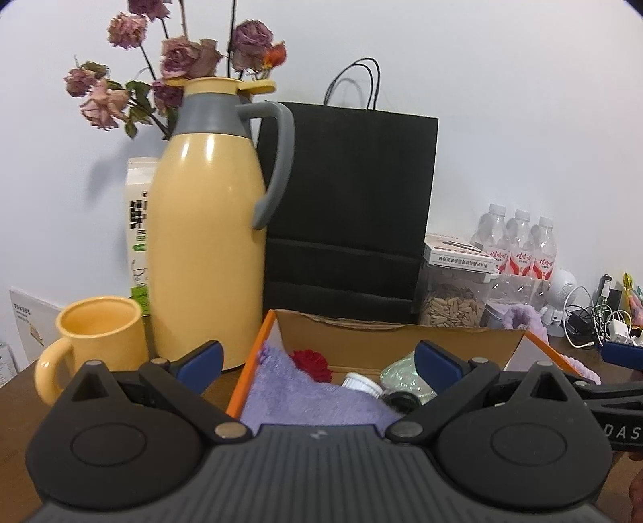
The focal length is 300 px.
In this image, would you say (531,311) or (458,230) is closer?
(531,311)

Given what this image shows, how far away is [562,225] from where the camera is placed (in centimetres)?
48.0

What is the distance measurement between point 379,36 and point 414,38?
6.6cm

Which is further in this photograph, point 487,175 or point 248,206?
point 487,175

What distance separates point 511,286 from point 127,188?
25.39 inches

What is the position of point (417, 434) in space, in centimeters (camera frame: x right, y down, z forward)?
(2.2, 3.7, 5.7)

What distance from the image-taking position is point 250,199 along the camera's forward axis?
10.94 inches

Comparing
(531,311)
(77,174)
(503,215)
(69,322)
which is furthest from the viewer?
(77,174)

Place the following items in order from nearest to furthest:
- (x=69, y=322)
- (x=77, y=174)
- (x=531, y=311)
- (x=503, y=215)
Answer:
(x=69, y=322), (x=531, y=311), (x=503, y=215), (x=77, y=174)

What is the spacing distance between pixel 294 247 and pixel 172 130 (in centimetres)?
25.7

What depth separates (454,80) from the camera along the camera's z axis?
0.430m

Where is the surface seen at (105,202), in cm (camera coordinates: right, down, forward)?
(-47.9, -14.8, 53.6)

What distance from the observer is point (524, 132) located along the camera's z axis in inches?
17.37

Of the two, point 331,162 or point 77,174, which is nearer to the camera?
point 331,162

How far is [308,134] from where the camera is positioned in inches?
15.35

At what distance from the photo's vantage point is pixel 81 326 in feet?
0.782

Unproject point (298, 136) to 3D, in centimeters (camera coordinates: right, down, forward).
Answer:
(-2.9, -18.6, 39.2)

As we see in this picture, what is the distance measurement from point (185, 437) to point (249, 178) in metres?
0.262

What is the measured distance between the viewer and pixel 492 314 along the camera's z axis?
41.3cm

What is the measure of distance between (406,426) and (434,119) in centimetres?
39.7

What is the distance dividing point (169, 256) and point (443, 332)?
0.998ft

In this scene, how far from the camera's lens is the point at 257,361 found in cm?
22.5

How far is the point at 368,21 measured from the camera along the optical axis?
410mm
